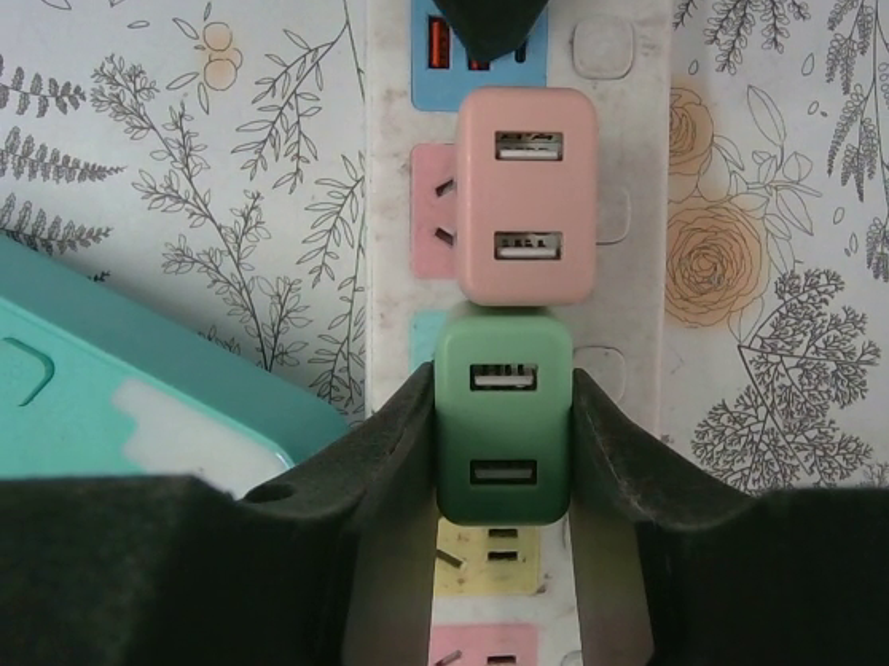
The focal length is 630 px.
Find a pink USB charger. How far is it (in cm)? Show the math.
Pixel: (526, 139)
Edge pixels: (527, 88), (527, 305)
Size in the image = 305 - 88 = 217 px
True size ~ 3.9 cm
Distance = focal length * true size / size in the image = 630 * 3.9 / 217 = 11.3 cm
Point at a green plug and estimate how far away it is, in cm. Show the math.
Pixel: (504, 359)
Edge pixels: (503, 309), (503, 523)
Size in the image = 523 - 309 = 214 px
True size ~ 4.0 cm
Distance = focal length * true size / size in the image = 630 * 4.0 / 214 = 11.8 cm
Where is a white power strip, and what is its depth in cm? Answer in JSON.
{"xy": [610, 23], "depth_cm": 15.8}
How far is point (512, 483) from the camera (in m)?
0.12
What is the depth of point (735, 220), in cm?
19.6
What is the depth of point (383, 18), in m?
0.15
